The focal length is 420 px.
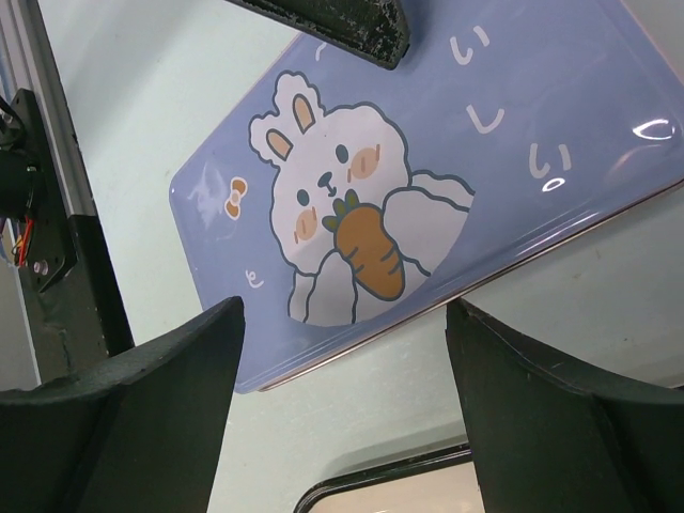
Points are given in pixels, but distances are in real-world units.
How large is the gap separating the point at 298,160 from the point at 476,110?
0.240ft

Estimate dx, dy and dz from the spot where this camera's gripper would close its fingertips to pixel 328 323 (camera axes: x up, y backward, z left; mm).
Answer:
(-8, -12, 6)

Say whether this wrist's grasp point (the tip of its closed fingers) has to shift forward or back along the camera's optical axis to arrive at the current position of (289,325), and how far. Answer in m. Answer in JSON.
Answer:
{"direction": "forward", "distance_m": 0.023}

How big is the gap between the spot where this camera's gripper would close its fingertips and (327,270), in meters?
0.019

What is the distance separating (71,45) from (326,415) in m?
0.409

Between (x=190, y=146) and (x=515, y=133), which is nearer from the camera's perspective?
(x=515, y=133)

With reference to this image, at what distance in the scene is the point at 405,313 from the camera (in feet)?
0.473

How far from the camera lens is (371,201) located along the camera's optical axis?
15.2 cm

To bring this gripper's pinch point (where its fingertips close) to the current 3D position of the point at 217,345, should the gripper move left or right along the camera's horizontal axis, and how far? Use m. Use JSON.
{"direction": "left", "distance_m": 0.036}

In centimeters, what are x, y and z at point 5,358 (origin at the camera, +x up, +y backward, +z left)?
(-10.5, -43.5, 35.9)

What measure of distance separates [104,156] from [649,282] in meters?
0.384

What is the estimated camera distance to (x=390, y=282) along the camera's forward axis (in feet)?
0.483

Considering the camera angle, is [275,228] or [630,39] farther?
[275,228]

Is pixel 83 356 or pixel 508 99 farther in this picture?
pixel 83 356

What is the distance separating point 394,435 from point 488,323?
110 millimetres

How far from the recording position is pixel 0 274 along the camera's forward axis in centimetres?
44.7

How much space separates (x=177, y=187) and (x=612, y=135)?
18.8 centimetres

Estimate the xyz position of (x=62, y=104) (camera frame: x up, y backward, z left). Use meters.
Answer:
(0.149, -0.398, 0.274)

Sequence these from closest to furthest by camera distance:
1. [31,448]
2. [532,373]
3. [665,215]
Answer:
[31,448] → [532,373] → [665,215]

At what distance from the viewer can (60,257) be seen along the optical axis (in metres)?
0.364

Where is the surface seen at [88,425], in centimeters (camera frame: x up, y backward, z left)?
(-2.4, -6.1, 3.8)

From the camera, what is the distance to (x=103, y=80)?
352mm

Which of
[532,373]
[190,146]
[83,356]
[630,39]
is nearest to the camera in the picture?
[532,373]

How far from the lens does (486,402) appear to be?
0.106 m

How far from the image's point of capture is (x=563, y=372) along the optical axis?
0.266 feet

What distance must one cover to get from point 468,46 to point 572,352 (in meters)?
0.118

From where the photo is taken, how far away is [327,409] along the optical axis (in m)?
0.222
